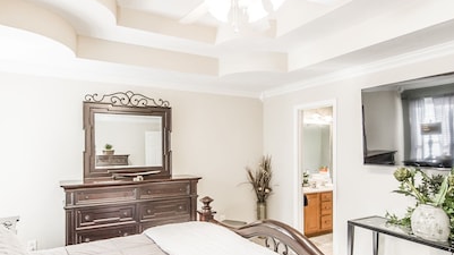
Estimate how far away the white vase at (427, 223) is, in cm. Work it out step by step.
Edges: (410, 223), (450, 223)
Real span ≈ 30.1 cm
Span in the image = 450 - 410 = 40 px
Focal length ≈ 310 px
Distance from the camera = focal length * real span / span in the image = 310 * 30.1 / 40 = 233.3 cm
